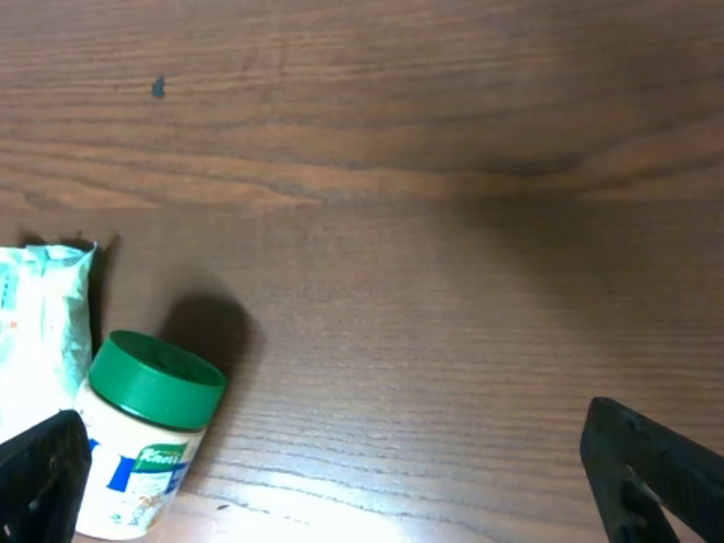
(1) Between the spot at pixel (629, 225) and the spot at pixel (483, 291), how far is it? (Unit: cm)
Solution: About 8.2cm
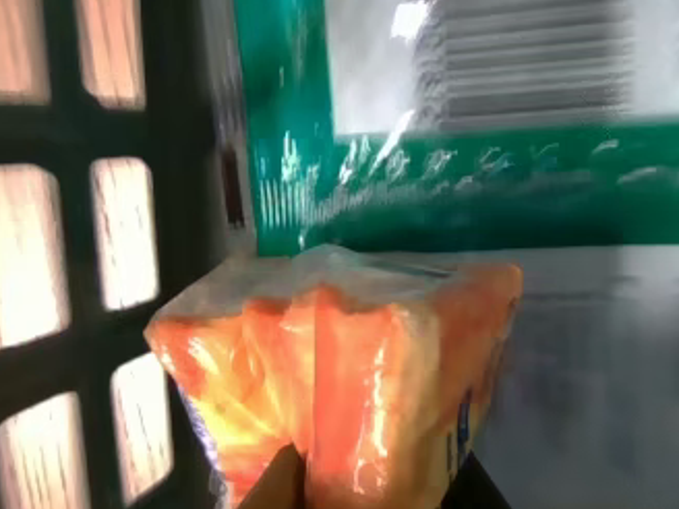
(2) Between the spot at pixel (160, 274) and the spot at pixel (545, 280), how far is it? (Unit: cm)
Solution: About 6.2cm
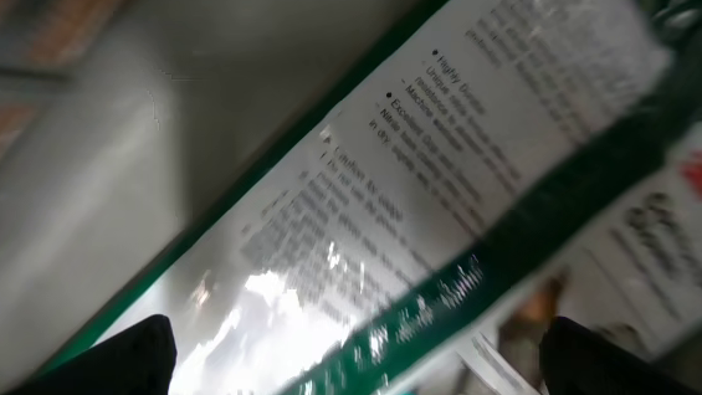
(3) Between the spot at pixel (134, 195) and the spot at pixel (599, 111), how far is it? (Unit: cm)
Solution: About 13.0cm
